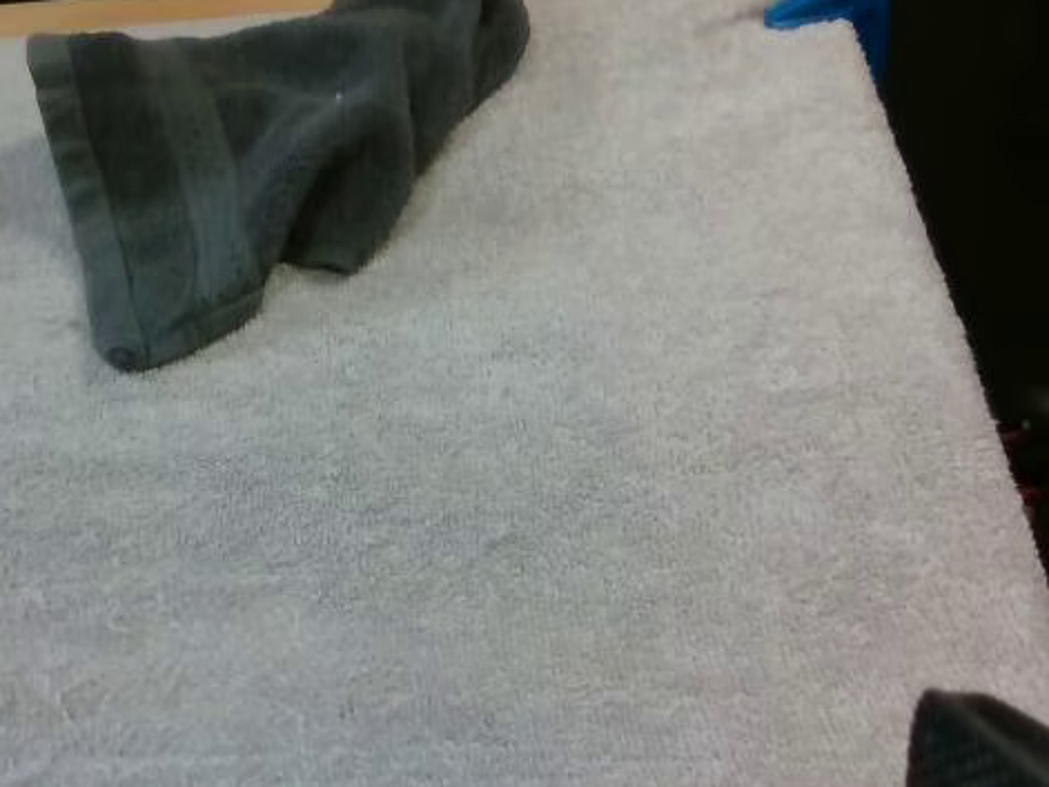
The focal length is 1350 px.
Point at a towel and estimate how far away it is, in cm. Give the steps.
Location: (226, 157)
Edge pixels: (68, 208), (468, 112)
Apparent size = √((468 - 68)² + (208 - 112)²) = 411 px
Physical size ≈ 17.2 cm
Distance = focal length · physical size / apparent size = 1350 · 17.2 / 411 = 56.5 cm
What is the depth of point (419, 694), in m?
0.39
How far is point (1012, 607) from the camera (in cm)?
38.3
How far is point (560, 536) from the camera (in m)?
0.42
